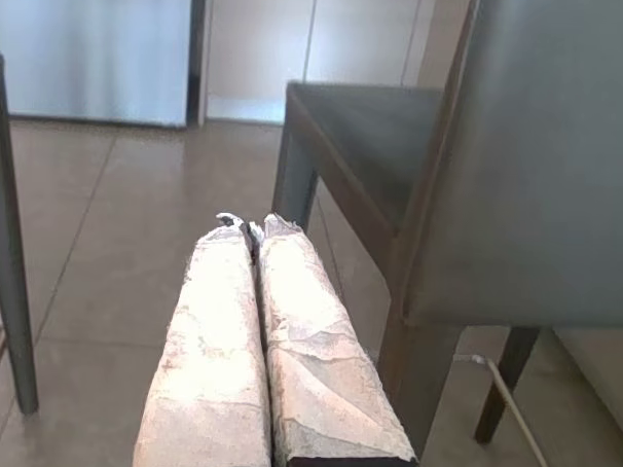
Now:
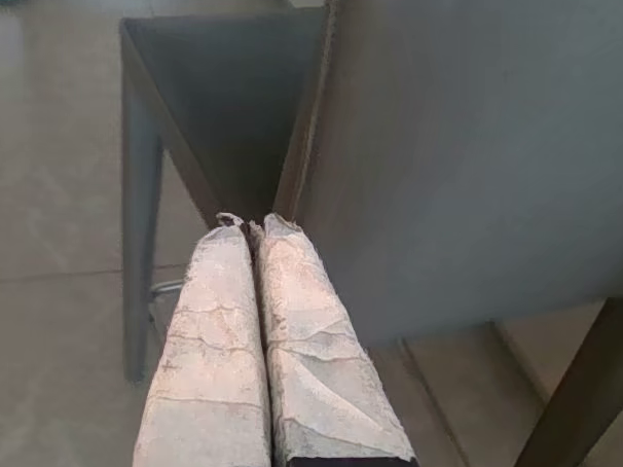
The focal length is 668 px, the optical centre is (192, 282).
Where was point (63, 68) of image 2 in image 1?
[217, 183]
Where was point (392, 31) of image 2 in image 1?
out of view
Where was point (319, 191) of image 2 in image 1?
[462, 128]
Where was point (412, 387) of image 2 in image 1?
out of view
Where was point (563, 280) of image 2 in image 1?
out of view
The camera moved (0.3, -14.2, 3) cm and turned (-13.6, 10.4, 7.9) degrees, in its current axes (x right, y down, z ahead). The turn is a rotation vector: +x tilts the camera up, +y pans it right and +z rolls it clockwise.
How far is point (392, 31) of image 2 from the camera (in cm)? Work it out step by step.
Same point in image 1: out of view, so can't triangulate
Depth ≈ 26.7 cm
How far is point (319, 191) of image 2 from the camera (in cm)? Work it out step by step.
Same point in image 1: (462, 128)
Lens distortion: small
Without the rotation = (462, 128) rotated by (13.6, -10.4, -7.9) degrees = (312, -68)
Parallax in y = -68 - 191 = -259 px
Pixels from centre = -68 - 282 = -350 px
Depth = (focal length · move down - pixels from centre · move ahead) / parallax = (668 · (-14.2) - (-350) · 3) / (-259) = (-9485.6 - (-1050)) / (-259) = -8435.6 / (-259) = 32.6 cm
